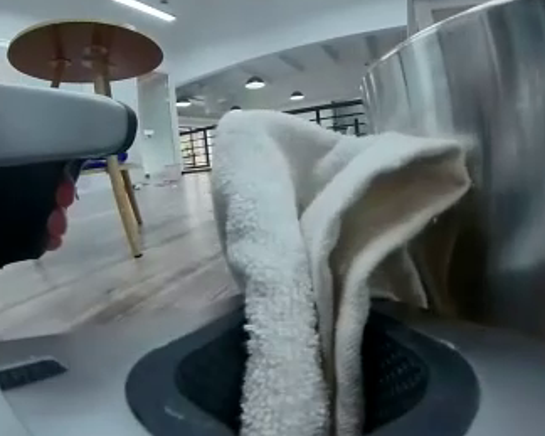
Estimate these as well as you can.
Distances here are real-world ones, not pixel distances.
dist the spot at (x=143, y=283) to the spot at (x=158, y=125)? 5.75 m
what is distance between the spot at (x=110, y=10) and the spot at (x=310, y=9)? 4.02 m
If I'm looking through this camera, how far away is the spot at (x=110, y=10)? 3.65 m
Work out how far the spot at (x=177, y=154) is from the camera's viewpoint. 5.50 m
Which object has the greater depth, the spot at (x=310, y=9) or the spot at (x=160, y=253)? The spot at (x=310, y=9)
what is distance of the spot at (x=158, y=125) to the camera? 5.36 m
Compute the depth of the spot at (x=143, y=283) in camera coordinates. 0.58 m
